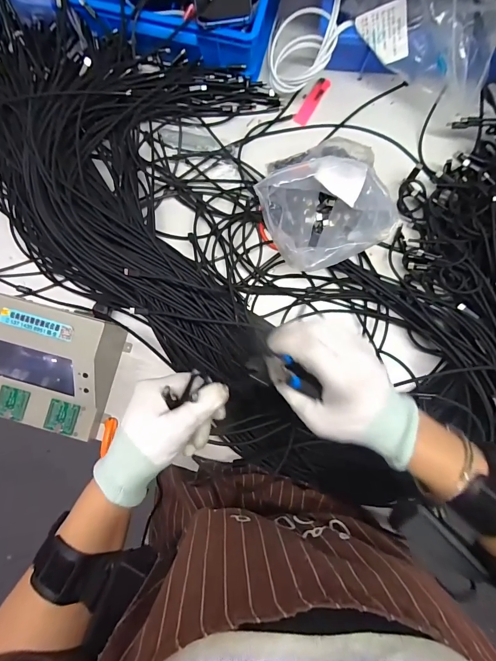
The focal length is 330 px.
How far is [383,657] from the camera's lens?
0.17 metres

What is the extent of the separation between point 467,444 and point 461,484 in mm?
31

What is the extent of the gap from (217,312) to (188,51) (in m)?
0.40

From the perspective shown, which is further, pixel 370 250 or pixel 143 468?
pixel 370 250

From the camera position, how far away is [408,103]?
1.610ft

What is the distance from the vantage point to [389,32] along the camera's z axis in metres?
0.41

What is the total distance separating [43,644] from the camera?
246mm

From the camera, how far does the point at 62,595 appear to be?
24.6 centimetres

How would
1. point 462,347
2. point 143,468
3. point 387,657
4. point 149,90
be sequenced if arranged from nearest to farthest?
point 387,657, point 143,468, point 462,347, point 149,90

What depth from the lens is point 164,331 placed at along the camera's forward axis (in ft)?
1.38

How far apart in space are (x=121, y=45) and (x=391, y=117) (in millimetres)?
409

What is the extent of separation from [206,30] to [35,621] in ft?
2.11

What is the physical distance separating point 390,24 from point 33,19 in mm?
509

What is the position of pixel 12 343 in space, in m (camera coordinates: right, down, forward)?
(-0.291, 0.015, 0.405)

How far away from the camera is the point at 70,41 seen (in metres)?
0.47

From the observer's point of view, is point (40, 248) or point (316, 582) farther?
point (40, 248)

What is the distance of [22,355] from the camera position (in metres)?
0.41

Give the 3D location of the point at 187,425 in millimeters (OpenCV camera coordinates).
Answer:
(-47, 72, 258)

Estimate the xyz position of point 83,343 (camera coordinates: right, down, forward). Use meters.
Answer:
(-0.198, 0.015, 0.397)

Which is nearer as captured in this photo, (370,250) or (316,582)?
(316,582)

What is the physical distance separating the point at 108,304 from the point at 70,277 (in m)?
0.07

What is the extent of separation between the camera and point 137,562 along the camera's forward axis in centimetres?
25.6

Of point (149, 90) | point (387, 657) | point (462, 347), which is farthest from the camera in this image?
point (149, 90)
